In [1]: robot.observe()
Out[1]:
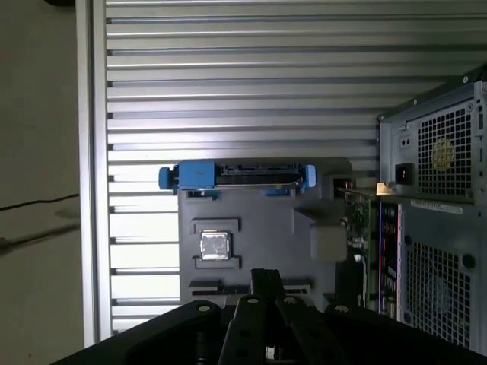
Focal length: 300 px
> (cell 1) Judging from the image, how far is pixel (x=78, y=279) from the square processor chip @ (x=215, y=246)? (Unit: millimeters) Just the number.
1054
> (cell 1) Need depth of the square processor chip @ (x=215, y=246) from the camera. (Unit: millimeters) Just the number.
359
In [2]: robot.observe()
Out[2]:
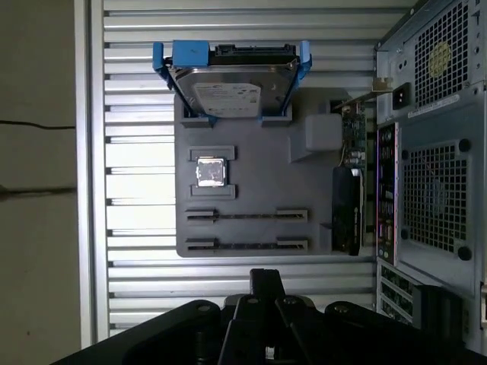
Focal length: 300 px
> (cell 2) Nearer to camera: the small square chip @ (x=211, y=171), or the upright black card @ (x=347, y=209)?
upright black card
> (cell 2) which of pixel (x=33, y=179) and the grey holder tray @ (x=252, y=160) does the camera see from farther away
pixel (x=33, y=179)
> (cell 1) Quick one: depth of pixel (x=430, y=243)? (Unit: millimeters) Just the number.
273
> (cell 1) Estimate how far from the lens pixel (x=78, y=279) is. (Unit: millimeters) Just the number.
1164
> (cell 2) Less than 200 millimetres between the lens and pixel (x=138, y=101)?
No.
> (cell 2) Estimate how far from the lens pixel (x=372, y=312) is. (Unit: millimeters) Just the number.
104
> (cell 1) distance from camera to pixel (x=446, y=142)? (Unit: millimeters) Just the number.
270
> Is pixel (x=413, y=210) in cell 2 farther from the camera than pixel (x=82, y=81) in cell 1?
No.
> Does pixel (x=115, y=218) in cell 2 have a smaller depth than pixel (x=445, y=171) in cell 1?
No.
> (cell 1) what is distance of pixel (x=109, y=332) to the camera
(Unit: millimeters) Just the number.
377
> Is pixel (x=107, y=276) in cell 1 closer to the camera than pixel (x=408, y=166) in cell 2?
No.
